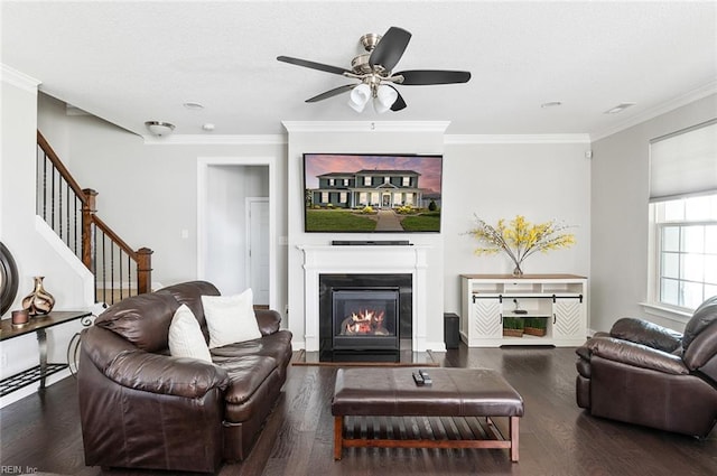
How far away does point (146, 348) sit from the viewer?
8.01 ft

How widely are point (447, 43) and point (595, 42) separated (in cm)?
100

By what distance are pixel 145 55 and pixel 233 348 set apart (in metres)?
2.29

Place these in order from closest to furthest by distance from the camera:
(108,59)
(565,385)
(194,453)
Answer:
(194,453), (108,59), (565,385)

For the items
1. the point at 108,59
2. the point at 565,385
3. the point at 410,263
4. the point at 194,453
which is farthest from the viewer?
the point at 410,263

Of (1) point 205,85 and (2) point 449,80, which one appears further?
(1) point 205,85

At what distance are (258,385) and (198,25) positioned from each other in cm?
229

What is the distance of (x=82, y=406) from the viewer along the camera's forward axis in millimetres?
2193

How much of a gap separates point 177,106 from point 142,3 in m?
1.86

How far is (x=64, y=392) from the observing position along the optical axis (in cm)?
334

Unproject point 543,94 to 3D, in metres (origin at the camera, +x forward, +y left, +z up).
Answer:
(3.64, -1.74, 1.35)

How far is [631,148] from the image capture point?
4.45 metres

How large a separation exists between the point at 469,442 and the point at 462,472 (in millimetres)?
195

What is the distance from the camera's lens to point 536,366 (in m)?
4.09

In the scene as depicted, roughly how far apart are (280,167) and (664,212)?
4.46m

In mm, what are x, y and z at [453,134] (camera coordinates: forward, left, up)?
(5133, -1254, 1365)

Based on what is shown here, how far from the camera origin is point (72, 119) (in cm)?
521

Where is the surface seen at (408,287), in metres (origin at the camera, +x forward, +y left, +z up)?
(4.57, -0.59, -0.58)

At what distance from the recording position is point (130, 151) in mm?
5215

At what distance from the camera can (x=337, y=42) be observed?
2605mm

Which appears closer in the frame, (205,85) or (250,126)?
(205,85)

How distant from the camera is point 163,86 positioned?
3.42 m

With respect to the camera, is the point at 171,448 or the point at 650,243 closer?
the point at 171,448
